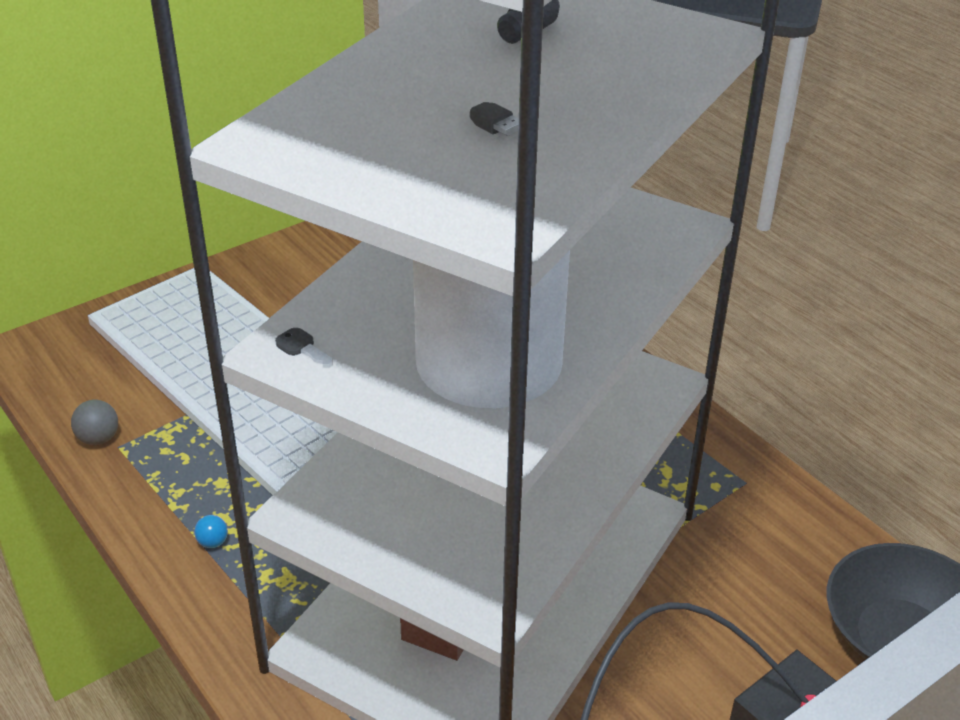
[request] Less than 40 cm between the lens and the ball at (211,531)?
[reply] Nope.
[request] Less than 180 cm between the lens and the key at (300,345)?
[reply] Yep.
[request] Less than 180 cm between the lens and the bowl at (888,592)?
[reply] Yep.
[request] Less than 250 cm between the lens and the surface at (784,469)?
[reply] Yep.
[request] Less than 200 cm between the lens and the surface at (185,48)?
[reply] Yep.
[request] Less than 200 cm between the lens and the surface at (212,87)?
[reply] Yep.
